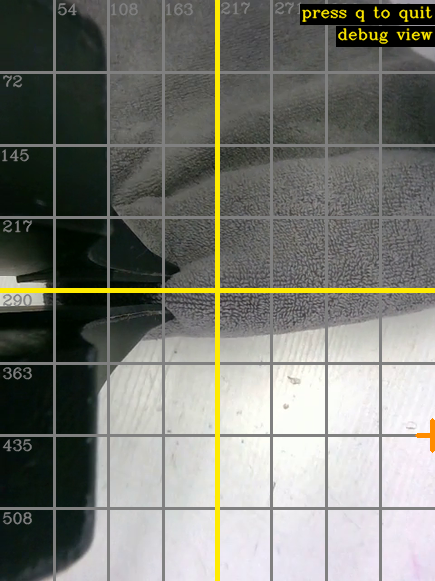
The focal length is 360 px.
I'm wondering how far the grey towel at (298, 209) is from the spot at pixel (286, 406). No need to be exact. 107 mm
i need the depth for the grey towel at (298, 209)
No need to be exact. 154 mm
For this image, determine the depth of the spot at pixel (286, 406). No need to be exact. 197 mm
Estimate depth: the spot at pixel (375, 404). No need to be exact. 190 mm
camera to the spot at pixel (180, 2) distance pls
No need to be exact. 201 mm
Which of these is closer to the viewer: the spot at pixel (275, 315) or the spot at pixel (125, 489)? the spot at pixel (275, 315)
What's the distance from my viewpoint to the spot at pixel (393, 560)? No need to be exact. 189 mm
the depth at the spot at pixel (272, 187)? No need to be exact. 158 mm
